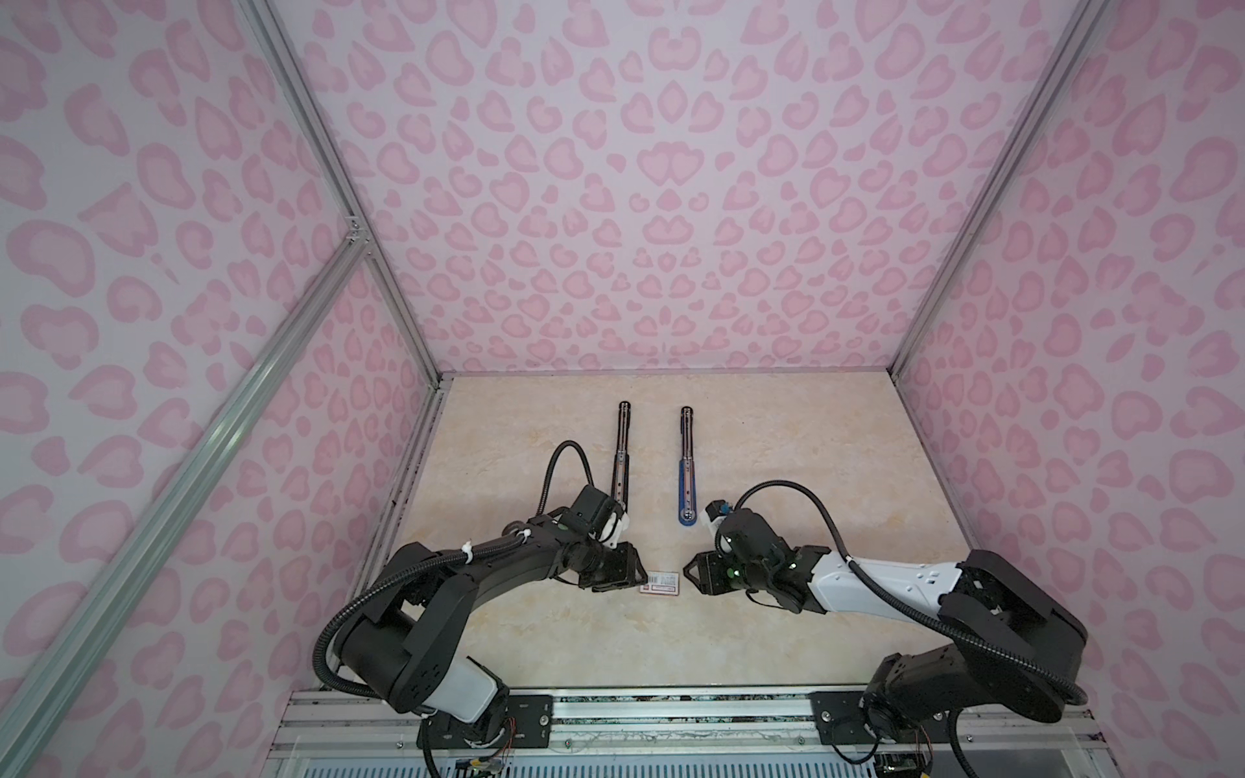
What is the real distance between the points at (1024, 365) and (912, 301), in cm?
30.3
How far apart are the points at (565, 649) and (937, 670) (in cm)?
54.6
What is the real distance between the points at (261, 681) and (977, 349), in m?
1.387
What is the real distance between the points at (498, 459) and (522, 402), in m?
0.180
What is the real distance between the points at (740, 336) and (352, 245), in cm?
83.8
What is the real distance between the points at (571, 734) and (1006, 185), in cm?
119.0
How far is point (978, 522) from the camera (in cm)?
100.5
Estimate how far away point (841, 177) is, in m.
0.907
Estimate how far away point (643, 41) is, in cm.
75.3
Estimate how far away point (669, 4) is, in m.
0.722
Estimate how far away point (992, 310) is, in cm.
95.6
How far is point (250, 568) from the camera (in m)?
0.705
